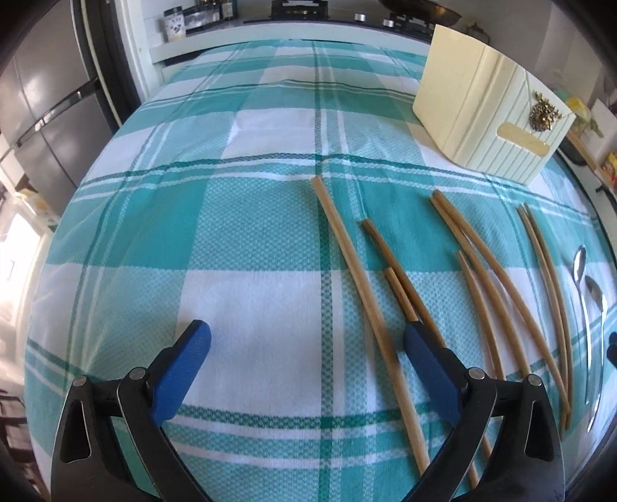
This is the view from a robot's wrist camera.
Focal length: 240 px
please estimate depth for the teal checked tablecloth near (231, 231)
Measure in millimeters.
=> About 138 millimeters.
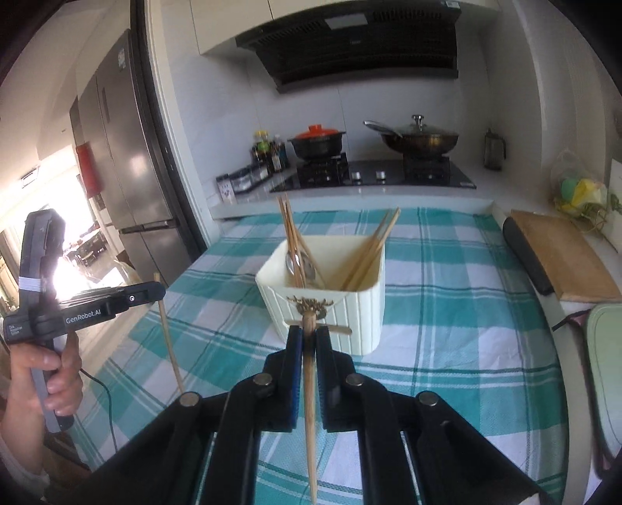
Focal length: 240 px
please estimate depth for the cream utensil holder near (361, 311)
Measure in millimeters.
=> About 269 millimeters.
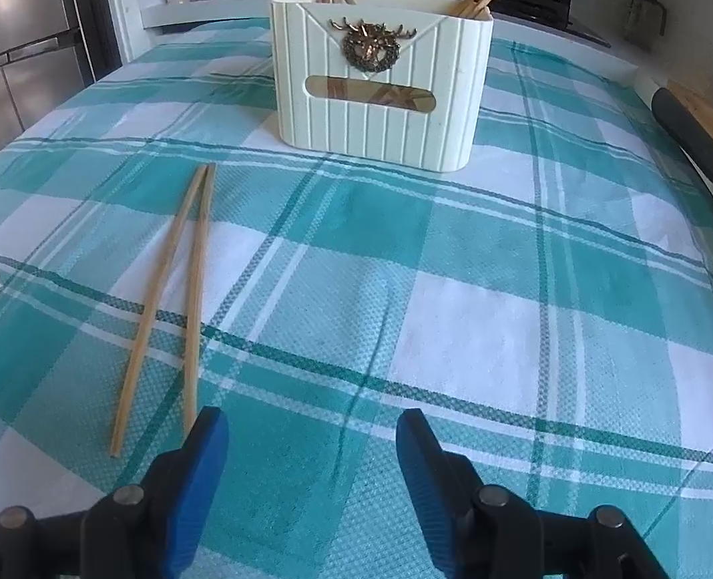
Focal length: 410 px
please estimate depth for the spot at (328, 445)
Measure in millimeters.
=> About 165 millimeters.
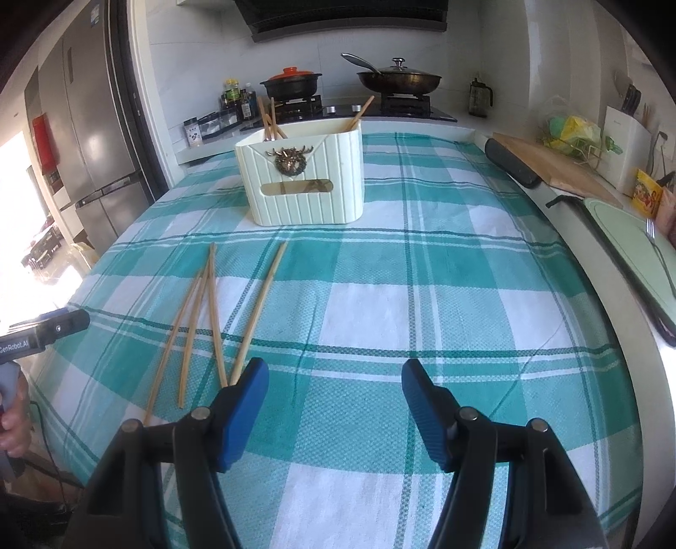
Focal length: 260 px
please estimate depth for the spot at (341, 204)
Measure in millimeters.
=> About 319 millimeters.
